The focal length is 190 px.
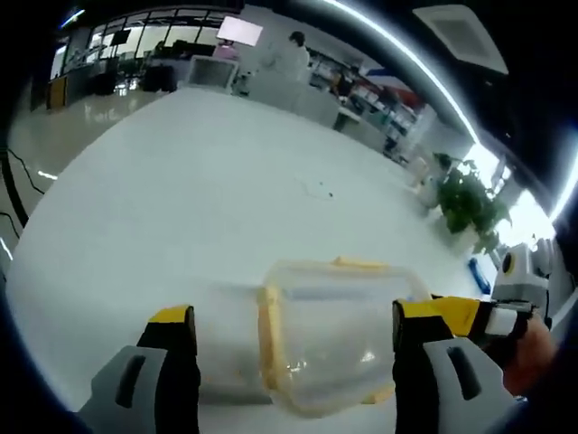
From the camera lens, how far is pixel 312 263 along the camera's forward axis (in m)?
0.226

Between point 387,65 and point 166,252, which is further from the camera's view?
point 387,65

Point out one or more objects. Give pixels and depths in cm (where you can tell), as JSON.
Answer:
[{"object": "plant", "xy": [470, 203]}, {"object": "clear plastic food container", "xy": [330, 334]}, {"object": "desk", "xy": [200, 200], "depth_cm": 22.9}]

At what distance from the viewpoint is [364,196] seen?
446mm

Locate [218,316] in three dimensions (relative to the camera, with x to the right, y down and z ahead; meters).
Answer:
(-0.068, 0.087, 0.144)

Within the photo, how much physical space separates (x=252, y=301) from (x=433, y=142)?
6382 millimetres

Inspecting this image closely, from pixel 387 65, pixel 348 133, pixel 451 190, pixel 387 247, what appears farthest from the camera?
pixel 387 65

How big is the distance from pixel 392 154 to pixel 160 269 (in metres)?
5.578

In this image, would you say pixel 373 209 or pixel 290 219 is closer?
pixel 290 219

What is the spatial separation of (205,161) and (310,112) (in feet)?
2.354

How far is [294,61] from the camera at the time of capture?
4.966 ft

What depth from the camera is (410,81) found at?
10.976ft

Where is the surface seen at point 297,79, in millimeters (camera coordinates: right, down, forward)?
(35, -1521, 1709)

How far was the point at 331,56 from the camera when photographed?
123.92 inches

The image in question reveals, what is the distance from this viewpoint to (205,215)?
0.216 m

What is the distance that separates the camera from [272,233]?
0.793 ft

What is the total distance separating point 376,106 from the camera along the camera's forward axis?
376.8cm

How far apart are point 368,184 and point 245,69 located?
10.099ft
